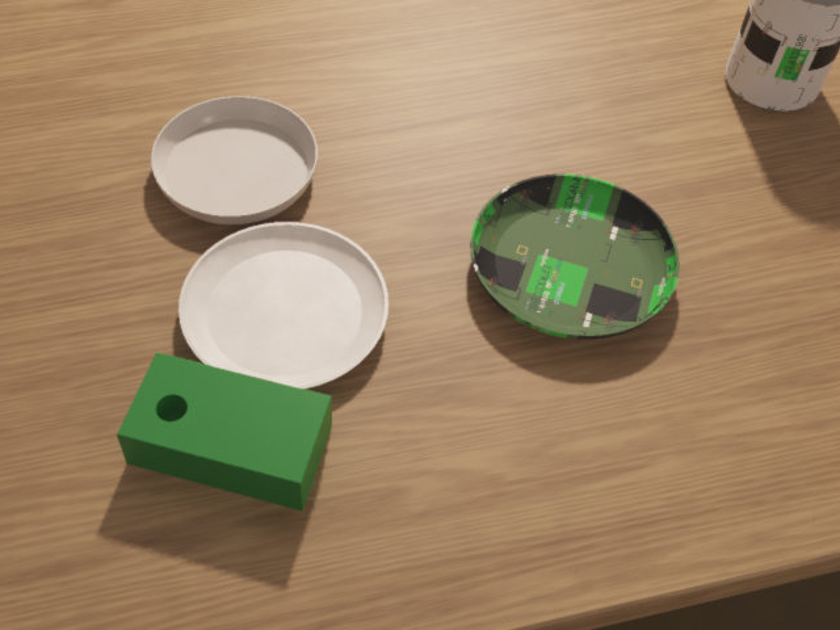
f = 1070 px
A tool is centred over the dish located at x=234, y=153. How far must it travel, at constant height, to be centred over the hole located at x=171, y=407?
23 centimeters.
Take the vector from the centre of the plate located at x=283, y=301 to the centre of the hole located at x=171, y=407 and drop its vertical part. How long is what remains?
11 centimeters.
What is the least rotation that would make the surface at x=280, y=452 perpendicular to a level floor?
90 degrees.
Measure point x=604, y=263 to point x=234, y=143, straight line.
29 centimeters.
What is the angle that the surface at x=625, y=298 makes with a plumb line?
90 degrees.
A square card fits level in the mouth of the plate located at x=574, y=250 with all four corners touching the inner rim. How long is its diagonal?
14 centimeters.
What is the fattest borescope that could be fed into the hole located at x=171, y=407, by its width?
2 centimeters.
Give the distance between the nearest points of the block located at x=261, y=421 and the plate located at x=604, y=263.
14 centimeters.
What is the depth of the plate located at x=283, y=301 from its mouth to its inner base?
1 centimeter.
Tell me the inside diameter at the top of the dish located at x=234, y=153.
12 centimeters.
